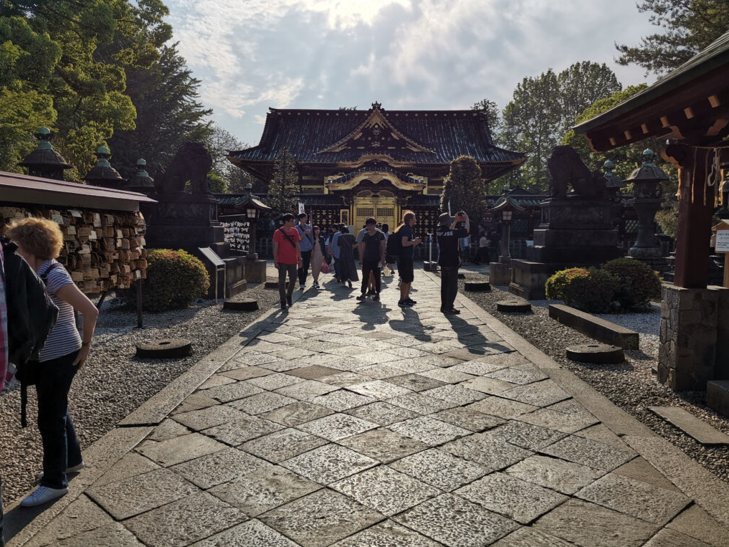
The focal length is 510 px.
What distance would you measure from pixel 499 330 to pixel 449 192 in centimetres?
1670

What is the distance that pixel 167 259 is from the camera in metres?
8.27

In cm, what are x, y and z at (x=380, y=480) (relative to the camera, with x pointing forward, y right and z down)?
(268, 9, 108)

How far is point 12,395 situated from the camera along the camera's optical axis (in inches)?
167

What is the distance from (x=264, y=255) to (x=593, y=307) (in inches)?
754

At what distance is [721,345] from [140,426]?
466cm

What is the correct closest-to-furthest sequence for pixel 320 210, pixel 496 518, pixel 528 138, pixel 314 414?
pixel 496 518
pixel 314 414
pixel 320 210
pixel 528 138

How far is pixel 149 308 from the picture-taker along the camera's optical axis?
826cm

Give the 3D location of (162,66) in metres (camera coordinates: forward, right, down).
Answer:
(32.50, -12.82, -13.14)

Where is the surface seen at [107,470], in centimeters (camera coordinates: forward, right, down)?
(283, -142, 109)

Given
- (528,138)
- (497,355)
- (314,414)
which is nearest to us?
(314,414)

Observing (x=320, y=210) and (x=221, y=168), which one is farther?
(x=221, y=168)

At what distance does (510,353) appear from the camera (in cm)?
565

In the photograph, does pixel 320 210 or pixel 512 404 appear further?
pixel 320 210

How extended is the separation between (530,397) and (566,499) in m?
1.63

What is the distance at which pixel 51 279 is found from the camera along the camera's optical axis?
98.0 inches

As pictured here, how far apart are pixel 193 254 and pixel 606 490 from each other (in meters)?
8.89

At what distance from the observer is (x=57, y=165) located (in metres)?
11.1

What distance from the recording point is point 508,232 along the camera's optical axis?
1710cm

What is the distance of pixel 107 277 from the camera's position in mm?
5443

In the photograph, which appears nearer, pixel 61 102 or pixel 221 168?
pixel 61 102

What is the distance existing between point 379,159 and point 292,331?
21934 millimetres

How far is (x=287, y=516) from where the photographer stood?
234 cm
